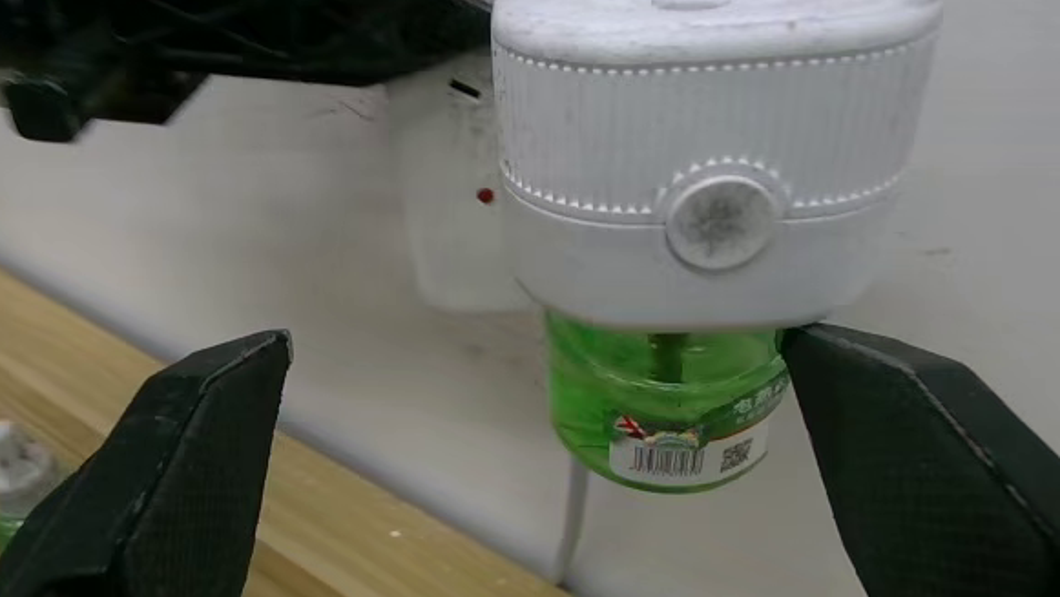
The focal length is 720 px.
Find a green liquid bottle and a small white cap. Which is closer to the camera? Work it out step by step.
Green liquid bottle: at (661, 411), depth ≈ 11.2 cm
Small white cap: at (20, 475), depth ≈ 30.1 cm
Depths: 11.2 < 30.1
Answer: green liquid bottle
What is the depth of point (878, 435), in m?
0.078
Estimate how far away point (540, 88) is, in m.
0.085
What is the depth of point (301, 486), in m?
0.345
